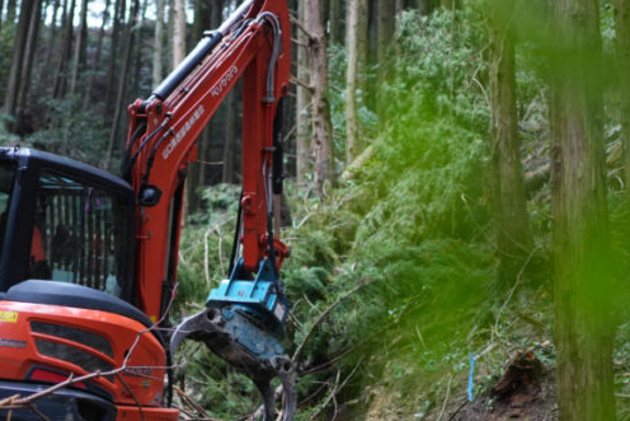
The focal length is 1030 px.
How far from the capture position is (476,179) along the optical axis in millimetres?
6089

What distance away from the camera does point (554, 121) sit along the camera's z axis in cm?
257

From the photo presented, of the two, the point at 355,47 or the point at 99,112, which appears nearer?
the point at 355,47

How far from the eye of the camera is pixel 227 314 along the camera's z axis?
7927 mm

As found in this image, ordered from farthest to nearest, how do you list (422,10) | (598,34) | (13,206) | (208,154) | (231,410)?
(208,154)
(422,10)
(231,410)
(13,206)
(598,34)

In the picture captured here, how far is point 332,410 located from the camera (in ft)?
33.9

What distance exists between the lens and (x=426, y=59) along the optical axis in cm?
1157

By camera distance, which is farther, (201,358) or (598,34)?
(201,358)

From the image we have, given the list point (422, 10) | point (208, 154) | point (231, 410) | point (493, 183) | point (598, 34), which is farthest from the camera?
point (208, 154)

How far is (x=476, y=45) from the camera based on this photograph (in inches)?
395

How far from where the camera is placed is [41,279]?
7.15 meters

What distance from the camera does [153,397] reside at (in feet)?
24.3

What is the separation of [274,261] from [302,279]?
2.40m

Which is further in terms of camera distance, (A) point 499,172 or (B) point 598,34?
(A) point 499,172

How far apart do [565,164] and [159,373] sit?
17.1 ft

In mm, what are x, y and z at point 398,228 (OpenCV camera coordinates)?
(786, 170, 9757)

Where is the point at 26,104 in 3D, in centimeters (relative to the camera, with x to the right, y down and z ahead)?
(-943, -344, 3343)

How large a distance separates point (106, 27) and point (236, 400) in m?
34.8

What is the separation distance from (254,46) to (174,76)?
1.07 metres

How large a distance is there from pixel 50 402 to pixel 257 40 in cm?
368

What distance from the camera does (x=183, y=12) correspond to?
1950 cm

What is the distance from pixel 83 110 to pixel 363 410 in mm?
26276

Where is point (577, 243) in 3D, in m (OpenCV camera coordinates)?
(0.29, 0.04, 1.15)
